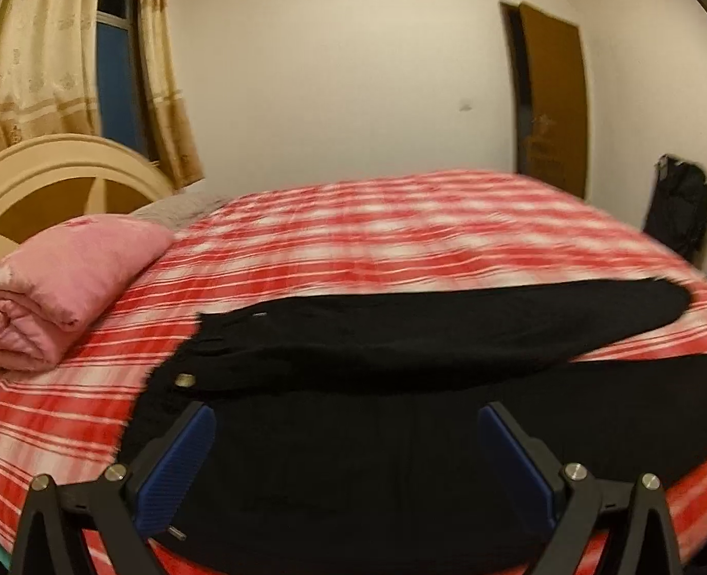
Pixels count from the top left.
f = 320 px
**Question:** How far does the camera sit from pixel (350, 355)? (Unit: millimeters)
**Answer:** 296 millimeters.

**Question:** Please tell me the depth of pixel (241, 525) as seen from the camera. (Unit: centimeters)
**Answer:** 16.6 centimeters.

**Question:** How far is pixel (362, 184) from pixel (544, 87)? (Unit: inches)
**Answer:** 74.7 inches.

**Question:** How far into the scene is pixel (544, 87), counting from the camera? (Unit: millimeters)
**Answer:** 1749 millimeters.

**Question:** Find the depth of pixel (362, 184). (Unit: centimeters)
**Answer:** 133.0 centimeters.

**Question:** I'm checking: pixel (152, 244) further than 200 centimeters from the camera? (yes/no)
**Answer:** No.

